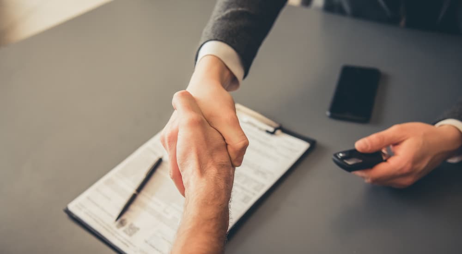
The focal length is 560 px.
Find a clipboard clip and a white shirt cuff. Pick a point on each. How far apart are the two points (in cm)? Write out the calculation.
Clipboard clip: pixel (257, 120), depth ≈ 97.7 cm
White shirt cuff: pixel (226, 59), depth ≈ 95.8 cm
Difference across the image ≈ 11.8 cm
Depth difference = 97.7 - 95.8 = 1.9 cm
Total distance = √(difference across the image² + depth difference²) = √(11.8² + 1.9²) = 12.0 cm
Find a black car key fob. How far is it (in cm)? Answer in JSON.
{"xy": [358, 160], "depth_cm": 84.4}
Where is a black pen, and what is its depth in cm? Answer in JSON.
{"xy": [140, 187], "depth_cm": 87.3}
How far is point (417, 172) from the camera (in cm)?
85.1
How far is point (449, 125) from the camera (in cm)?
89.9
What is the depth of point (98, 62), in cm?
116.2
